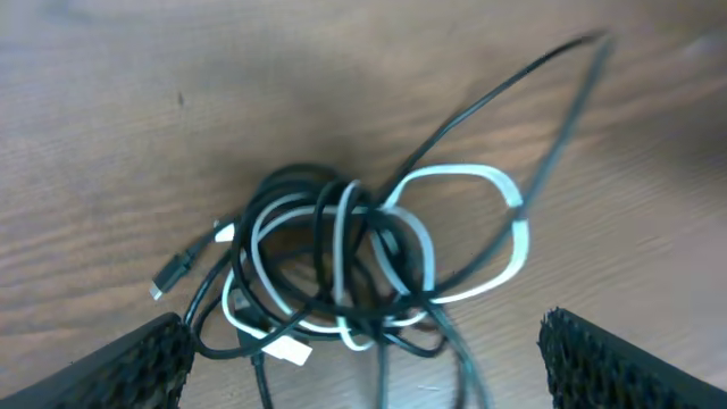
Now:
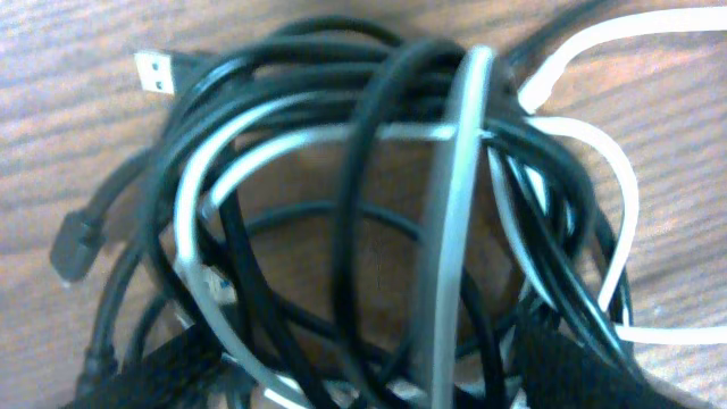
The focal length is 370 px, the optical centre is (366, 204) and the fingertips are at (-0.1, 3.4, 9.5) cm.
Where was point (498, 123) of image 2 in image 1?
[367, 208]
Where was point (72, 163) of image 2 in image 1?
[164, 236]
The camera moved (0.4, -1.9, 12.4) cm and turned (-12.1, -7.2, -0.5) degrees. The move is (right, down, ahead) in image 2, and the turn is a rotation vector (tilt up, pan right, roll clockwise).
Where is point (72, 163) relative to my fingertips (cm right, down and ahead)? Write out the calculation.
Match in image 1: (164, 236)
Lens distortion: small
Corrected for the turn = (164, 236) rotated by (12.1, 7.2, 0.5) degrees = (220, 156)
Shift in x = 220 - 72 = 148 px
Pixels from centre = 220 - 366 = -146 px
Depth = (focal length × move right - pixels from centre × move ahead) / shift = (370 × 0.4 - (-146) × 12.4) / 148 = (148 - (-1810.4)) / 148 = 1958.4 / 148 = 13.2 cm
Right of the camera = (x - centre x) × depth / focal length = (72 - 366) × 13.2 / 370 = -10.5 cm
Down from the camera = (y - centre y) × depth / focal length = (163 - 204) × 13.2 / 370 = -1.5 cm
Offset = (right, down, depth) - fingertips = (-10.5, -1.5, 13.2) - (-0.1, 3.4, 9.5) = (-10.4, -4.9, 3.7) cm
If I closed now, would that point be between the fingertips? no
